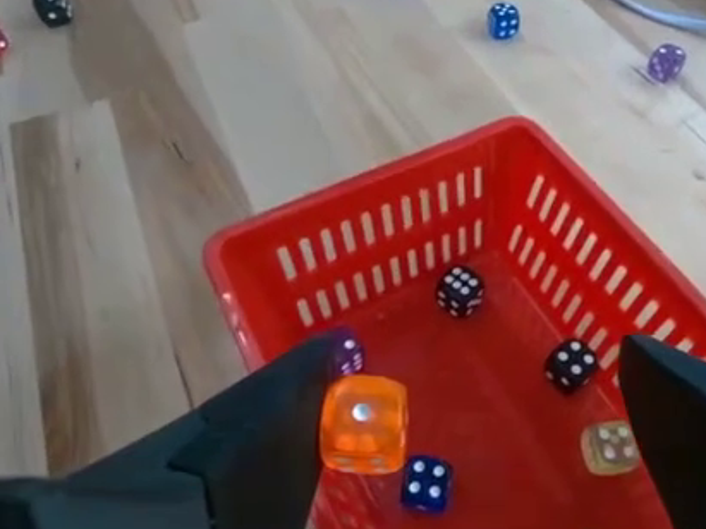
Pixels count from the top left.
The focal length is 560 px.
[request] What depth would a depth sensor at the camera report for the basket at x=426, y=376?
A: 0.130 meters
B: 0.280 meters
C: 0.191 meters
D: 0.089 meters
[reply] C
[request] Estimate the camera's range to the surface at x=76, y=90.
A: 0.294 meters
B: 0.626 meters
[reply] A
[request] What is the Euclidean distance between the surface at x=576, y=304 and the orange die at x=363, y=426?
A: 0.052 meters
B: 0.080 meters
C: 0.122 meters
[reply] C
